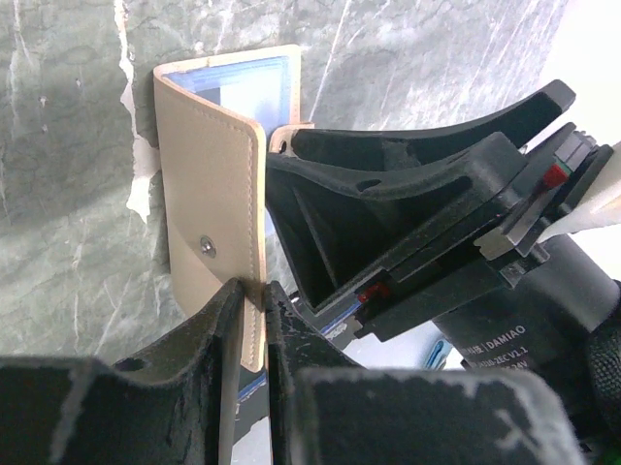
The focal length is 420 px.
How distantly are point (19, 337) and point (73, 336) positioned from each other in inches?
0.91

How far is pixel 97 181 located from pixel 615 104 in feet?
2.252

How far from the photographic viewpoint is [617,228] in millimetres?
660

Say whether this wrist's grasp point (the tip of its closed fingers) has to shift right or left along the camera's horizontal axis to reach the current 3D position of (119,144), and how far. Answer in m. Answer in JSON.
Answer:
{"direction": "left", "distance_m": 0.055}

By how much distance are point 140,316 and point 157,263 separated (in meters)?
0.030

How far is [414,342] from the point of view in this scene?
0.683 metres

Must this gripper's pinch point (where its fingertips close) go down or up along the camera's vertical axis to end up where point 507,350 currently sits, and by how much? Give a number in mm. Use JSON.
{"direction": "down", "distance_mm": 20}

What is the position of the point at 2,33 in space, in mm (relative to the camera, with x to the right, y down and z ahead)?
(-91, -59, 115)

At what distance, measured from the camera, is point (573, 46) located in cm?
60.7

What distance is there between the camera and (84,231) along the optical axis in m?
0.162

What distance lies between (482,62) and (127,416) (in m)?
0.450

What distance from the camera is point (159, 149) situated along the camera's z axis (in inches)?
6.85

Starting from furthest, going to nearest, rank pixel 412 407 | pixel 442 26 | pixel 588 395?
pixel 442 26 → pixel 588 395 → pixel 412 407

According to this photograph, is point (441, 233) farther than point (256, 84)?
No

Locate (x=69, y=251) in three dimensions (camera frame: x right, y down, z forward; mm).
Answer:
(-97, 8, 160)

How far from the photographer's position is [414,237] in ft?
0.423

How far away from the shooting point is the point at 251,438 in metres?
0.351

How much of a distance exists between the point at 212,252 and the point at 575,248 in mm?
123

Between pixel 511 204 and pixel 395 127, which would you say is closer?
pixel 511 204

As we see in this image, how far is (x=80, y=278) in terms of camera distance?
168mm

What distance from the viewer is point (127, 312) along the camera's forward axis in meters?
0.196

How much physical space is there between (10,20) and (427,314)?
16.0 centimetres

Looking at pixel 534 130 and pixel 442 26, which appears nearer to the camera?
pixel 534 130

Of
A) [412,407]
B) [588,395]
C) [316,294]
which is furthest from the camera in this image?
[316,294]

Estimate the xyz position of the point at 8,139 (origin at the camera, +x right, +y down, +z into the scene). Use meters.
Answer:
(-0.099, -0.031, 0.127)

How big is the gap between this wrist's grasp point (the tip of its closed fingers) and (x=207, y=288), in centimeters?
3.3

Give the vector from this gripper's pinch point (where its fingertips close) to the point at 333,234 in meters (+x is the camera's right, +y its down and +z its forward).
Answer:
(0.029, -0.017, 0.024)
